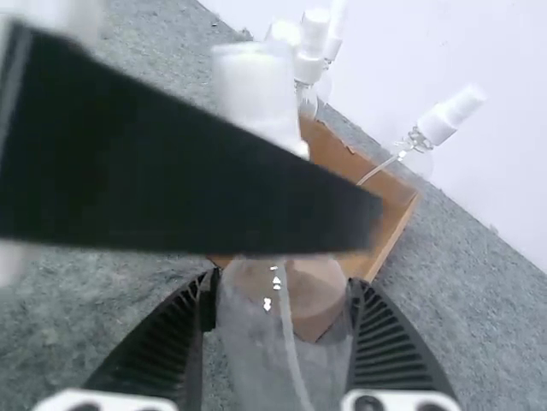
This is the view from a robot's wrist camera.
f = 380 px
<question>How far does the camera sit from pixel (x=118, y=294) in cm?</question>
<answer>roughly 21.6 centimeters</answer>
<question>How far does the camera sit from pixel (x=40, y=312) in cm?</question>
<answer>roughly 19.4 centimeters</answer>
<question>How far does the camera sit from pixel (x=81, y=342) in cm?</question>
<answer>roughly 19.2 centimeters</answer>
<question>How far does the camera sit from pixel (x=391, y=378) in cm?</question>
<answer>roughly 8.3 centimeters</answer>
